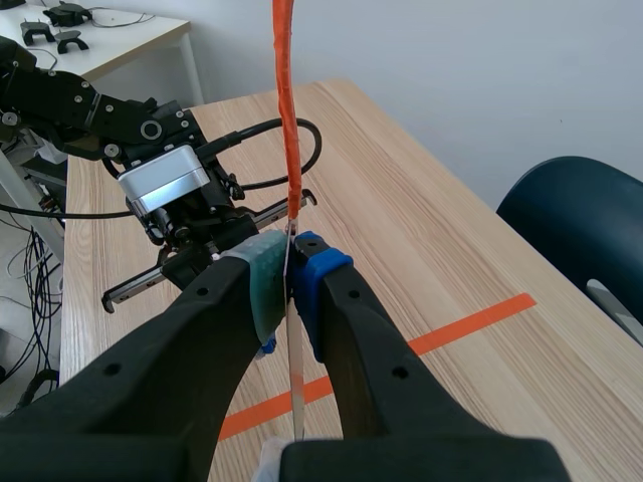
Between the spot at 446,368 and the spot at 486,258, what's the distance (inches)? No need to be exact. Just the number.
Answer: 7
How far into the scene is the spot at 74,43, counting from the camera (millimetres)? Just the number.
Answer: 1011
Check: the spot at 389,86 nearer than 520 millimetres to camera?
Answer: No
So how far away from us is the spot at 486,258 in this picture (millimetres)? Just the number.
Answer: 523
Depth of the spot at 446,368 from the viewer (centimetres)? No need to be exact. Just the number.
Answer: 42
